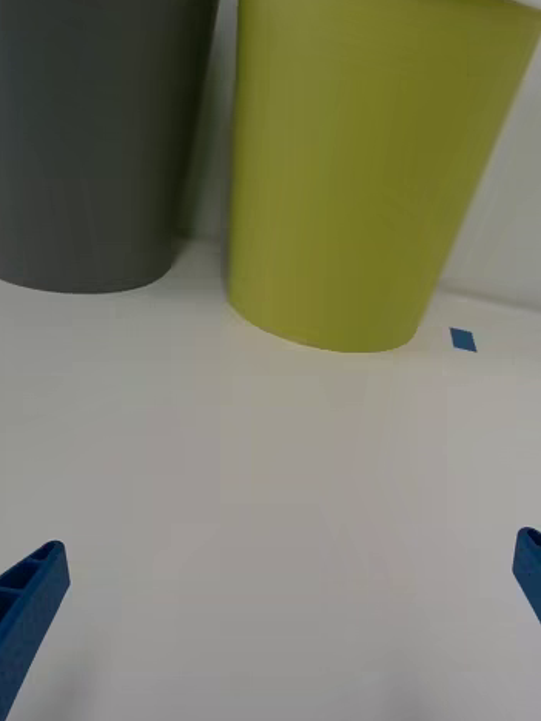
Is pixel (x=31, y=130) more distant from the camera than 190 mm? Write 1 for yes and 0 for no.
1
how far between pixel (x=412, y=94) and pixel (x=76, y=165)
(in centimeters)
Roughly 21.6 cm in a straight line.
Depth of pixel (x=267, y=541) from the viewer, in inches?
Estimated at 10.4 in.
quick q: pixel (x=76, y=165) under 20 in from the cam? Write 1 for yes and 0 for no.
1
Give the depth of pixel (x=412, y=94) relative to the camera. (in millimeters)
339 mm from the camera.
